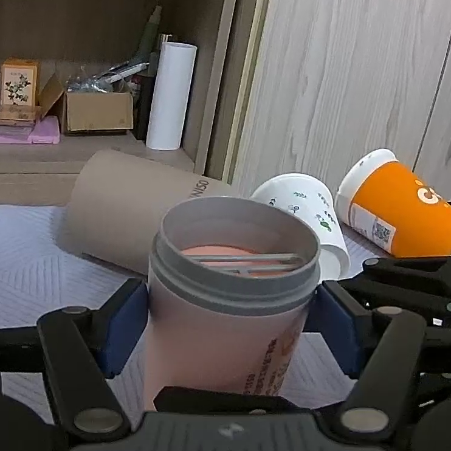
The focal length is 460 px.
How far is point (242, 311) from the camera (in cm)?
12.3
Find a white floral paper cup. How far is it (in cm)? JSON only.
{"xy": [298, 193], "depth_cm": 34.1}
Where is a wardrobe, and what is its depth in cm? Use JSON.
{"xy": [362, 45], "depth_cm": 66.3}
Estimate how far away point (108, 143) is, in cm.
74.2
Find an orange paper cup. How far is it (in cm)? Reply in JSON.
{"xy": [382, 199], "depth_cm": 38.7}
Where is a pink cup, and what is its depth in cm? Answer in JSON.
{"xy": [220, 330], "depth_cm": 12.5}
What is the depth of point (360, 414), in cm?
6.1
